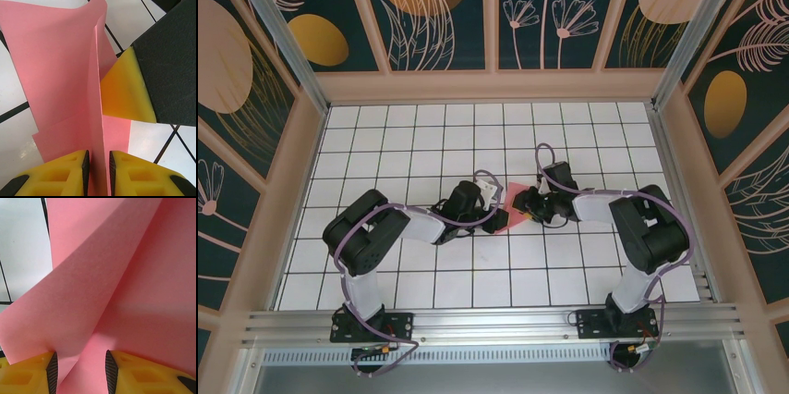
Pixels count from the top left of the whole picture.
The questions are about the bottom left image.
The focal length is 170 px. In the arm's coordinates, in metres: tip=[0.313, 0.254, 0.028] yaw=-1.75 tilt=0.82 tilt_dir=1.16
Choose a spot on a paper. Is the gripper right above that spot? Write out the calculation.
Paper: at (125, 279)
Spot straight below the gripper: (100, 348)
Error right in the image ≈ 0.015 m
Error up in the image ≈ 0.044 m
Image right, in the arm's axes = (cos(yaw), sin(yaw)) = (cos(-1.75), sin(-1.75)) = (-0.178, -0.984)
Image up, in the arm's axes = (-sin(yaw), cos(yaw)) = (0.984, -0.178)
Move = error right × image right + error up × image up = 0.015 × (-0.178, -0.984) + 0.044 × (0.984, -0.178) = (0.041, -0.023) m
Goal = tip + move = (0.313, 0.254) + (0.041, -0.023) = (0.354, 0.231) m
Length of the move = √(0.041² + (-0.023)²) = 0.047 m
Lined up (within 0.02 m)? 0.047 ≥ 0.02, so no
